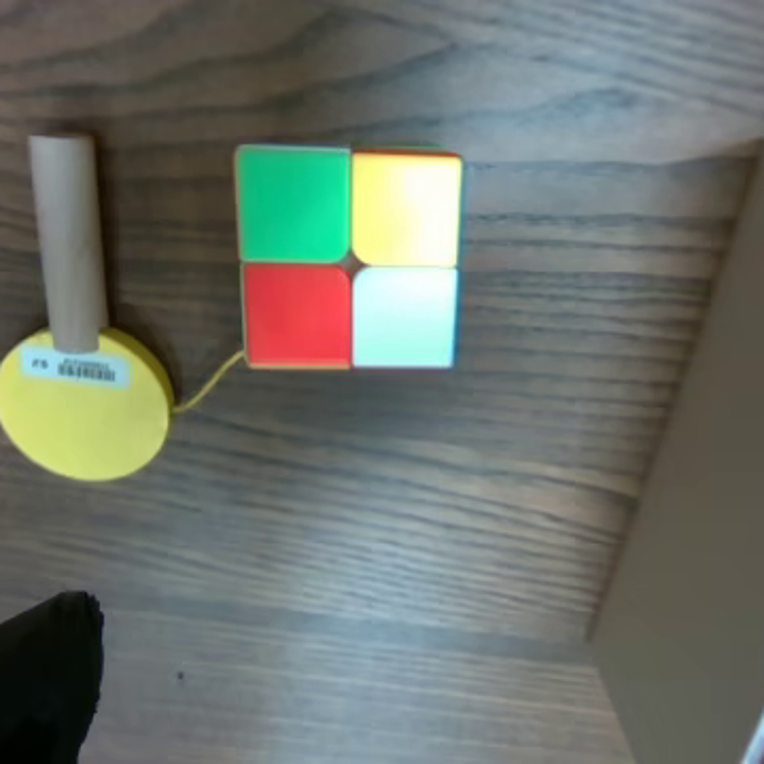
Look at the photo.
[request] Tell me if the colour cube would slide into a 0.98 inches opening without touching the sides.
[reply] nope
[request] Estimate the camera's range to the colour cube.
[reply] 6.0 inches
